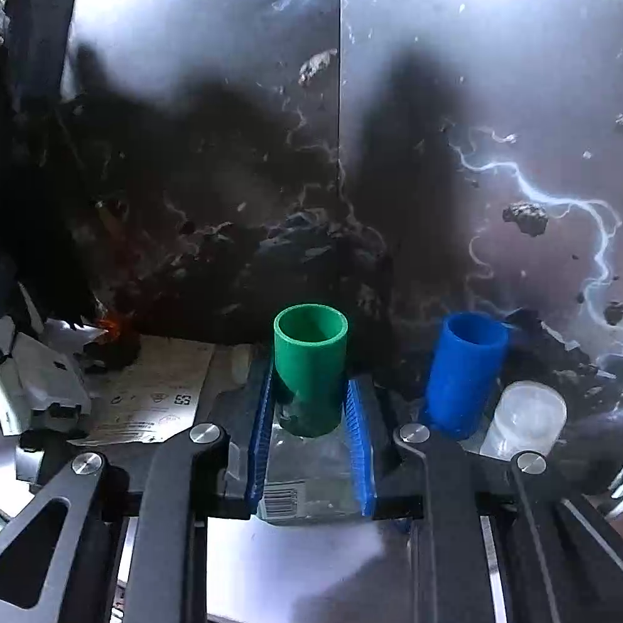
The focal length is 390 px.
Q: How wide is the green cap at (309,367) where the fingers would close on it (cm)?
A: roughly 2.0 cm
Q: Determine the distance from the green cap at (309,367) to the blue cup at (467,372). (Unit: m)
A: roughly 0.044 m
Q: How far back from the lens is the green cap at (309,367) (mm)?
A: roughly 101 mm
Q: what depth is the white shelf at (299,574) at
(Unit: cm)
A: roughly 9.8 cm
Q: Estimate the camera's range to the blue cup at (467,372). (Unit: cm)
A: roughly 9.7 cm
